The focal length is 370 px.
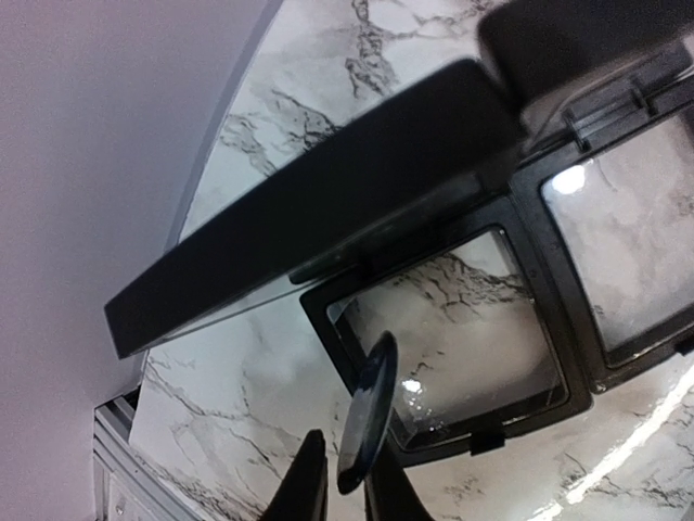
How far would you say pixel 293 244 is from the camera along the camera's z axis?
3.9cm

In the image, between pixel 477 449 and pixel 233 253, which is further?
pixel 477 449

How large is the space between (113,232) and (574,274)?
8.02 inches

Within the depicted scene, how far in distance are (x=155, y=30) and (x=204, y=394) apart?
0.161m

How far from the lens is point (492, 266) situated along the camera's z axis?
9.9cm

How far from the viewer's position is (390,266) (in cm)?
10.2

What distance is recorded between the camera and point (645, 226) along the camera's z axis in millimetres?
80

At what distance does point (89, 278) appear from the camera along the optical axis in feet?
0.563

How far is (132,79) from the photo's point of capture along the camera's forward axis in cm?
12.8

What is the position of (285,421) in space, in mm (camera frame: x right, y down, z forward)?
(-24, 67, 138)

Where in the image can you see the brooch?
(368, 403)

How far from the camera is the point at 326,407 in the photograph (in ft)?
0.422

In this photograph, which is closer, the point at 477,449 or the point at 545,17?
the point at 545,17

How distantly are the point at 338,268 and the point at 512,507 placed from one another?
0.114m

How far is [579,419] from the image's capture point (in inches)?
3.79

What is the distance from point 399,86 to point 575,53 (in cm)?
8.0

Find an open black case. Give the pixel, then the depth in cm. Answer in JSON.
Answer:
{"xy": [531, 240], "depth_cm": 8.7}

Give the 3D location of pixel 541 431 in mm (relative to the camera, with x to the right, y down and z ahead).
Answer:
(66, 59, 102)

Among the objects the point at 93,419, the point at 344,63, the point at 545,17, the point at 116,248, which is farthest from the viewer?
the point at 93,419
